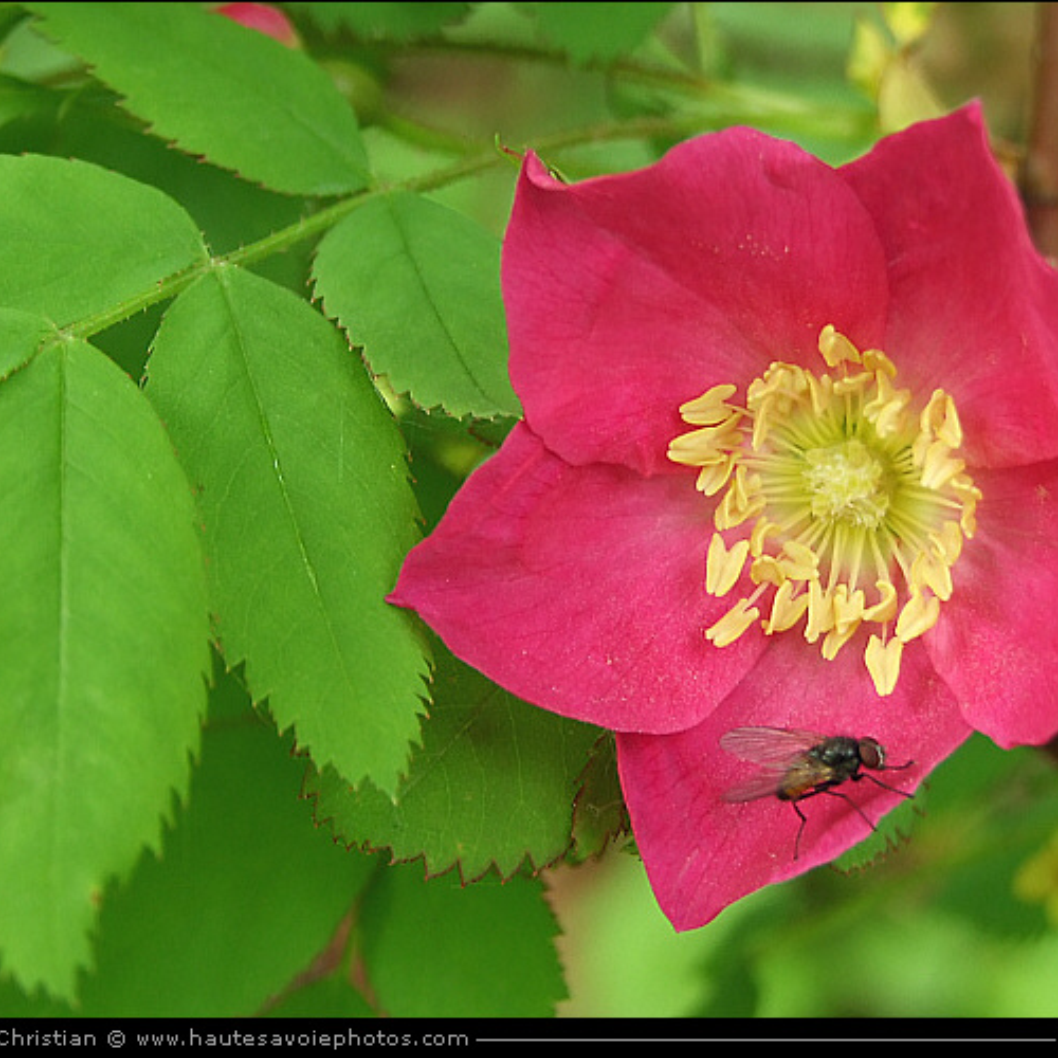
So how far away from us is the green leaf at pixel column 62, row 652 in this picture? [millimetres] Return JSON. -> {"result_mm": 109}
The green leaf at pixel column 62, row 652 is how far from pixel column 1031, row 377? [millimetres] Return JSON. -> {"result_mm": 49}
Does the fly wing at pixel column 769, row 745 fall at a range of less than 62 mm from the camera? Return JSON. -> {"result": false}
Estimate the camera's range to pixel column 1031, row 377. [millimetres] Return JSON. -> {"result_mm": 115}
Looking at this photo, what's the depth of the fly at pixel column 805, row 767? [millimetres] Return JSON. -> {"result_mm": 117}
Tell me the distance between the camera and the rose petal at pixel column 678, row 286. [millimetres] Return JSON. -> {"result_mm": 121}
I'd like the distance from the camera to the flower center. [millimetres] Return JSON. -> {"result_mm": 135}
